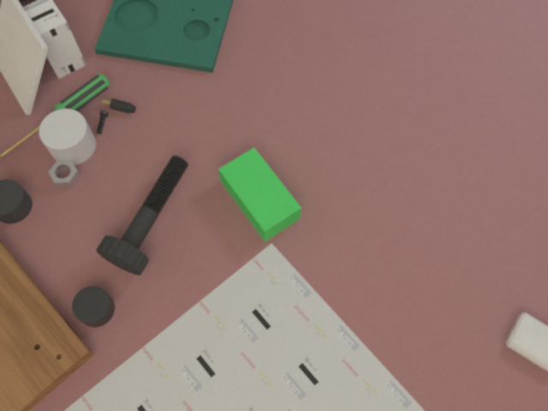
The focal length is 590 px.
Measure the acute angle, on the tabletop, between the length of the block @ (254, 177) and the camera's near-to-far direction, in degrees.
About 36°
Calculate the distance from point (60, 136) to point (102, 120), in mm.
About 56 millimetres
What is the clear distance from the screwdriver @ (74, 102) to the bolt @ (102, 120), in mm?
About 17 millimetres
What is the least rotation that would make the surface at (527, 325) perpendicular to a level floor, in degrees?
About 90°
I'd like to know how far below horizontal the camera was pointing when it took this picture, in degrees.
About 66°
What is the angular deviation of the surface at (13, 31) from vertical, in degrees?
About 33°
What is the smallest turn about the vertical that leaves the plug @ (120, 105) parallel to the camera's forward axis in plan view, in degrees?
About 74°
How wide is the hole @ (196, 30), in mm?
About 31 millimetres
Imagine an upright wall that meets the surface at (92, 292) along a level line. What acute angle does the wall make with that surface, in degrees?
About 90°
